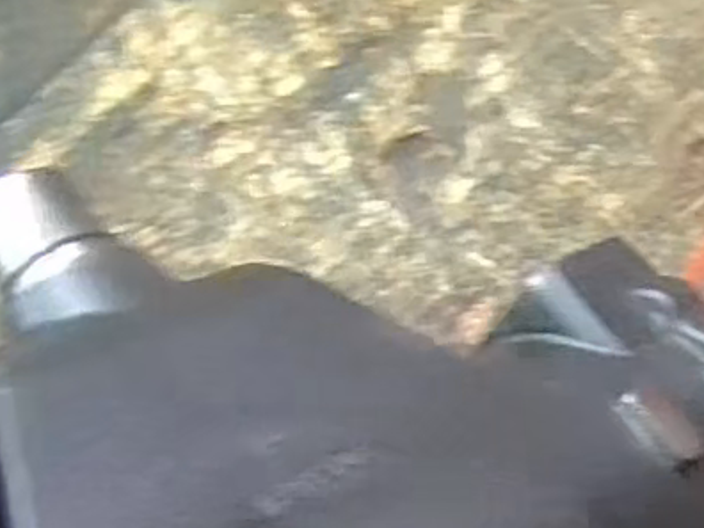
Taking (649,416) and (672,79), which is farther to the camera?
(672,79)

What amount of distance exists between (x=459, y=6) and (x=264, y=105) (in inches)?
4.82

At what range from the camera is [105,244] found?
1.554ft

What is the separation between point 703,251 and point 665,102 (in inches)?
3.22

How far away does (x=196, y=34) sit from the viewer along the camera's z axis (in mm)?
610

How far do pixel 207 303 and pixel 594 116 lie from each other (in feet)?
0.816

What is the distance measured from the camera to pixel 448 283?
599 mm

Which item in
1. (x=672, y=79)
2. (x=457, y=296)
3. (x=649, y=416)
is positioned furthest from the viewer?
(x=457, y=296)

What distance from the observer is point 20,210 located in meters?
0.473

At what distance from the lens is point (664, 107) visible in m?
0.546

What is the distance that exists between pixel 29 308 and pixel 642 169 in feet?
1.012

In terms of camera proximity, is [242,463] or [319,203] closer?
[242,463]

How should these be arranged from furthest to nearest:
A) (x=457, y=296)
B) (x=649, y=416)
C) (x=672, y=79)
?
(x=457, y=296)
(x=672, y=79)
(x=649, y=416)

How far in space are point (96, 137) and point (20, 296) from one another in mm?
204

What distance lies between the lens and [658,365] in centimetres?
45.3

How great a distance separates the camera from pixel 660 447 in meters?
0.408

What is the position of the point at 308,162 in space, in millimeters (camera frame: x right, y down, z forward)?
(-23, -57, 607)

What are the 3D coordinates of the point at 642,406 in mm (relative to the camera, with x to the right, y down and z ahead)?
(115, 56, 415)

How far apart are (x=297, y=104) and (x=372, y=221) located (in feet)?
0.252

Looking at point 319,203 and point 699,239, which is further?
point 319,203

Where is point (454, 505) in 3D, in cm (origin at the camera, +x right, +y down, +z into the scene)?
(3.7, 8.4, 37.8)

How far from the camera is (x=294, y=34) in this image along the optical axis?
59.5cm

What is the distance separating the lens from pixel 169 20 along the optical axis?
0.612 m
